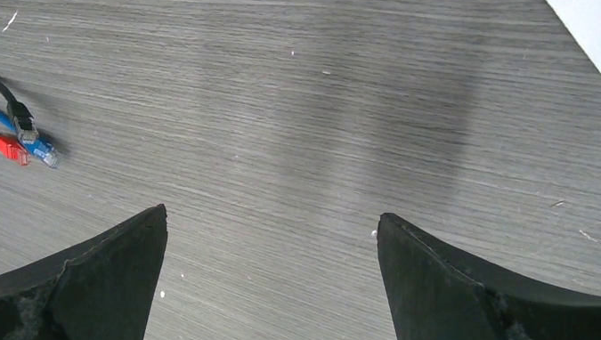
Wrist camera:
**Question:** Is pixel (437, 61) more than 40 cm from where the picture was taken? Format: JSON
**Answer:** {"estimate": false}

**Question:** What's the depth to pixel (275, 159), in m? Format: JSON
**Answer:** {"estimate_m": 0.228}

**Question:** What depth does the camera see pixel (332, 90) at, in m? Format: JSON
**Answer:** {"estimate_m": 0.207}

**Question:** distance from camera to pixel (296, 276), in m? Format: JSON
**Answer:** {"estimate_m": 0.242}

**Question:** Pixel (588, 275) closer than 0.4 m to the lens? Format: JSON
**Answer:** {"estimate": true}

